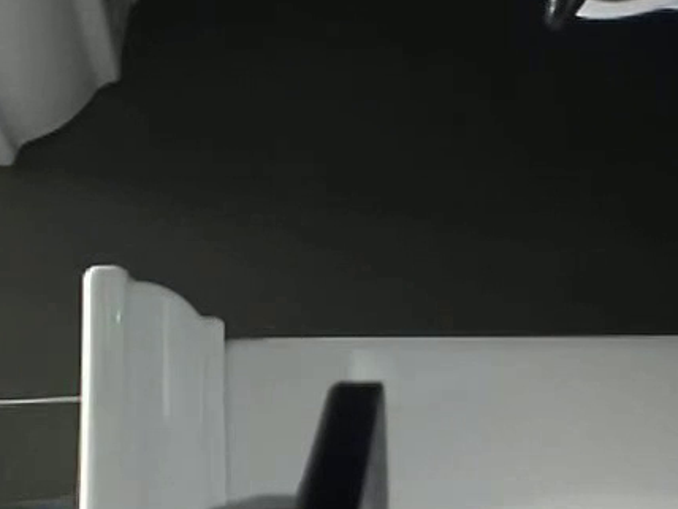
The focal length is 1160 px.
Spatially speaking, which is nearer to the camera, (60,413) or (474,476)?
(474,476)

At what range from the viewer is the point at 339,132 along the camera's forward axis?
81.8 cm

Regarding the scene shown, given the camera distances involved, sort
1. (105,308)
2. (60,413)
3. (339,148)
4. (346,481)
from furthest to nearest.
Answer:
(339,148), (60,413), (105,308), (346,481)

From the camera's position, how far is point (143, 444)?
553 mm

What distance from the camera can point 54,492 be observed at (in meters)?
0.715

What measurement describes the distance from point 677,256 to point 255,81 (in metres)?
0.323

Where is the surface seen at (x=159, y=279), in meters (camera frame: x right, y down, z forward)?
(-0.114, 0.017, 0.772)

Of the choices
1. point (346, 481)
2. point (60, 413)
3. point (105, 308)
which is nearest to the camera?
point (346, 481)

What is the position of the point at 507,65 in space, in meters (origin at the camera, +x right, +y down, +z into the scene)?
(0.125, -0.139, 0.846)

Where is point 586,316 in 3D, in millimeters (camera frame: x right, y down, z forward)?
(172, 43, 789)

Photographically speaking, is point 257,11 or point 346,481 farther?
point 257,11

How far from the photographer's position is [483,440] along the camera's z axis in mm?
594

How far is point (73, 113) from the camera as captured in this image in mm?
808

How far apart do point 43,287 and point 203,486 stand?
0.845 ft

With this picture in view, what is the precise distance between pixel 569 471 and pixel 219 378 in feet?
0.612

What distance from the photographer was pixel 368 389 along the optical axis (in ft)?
0.500

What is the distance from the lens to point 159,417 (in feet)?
1.837

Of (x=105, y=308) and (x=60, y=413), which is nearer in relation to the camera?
(x=105, y=308)

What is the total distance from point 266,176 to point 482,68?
0.179 meters

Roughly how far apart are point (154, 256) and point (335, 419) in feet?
2.113

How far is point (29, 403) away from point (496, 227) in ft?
1.061

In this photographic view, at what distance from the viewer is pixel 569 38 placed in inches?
33.77

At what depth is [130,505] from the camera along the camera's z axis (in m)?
0.542
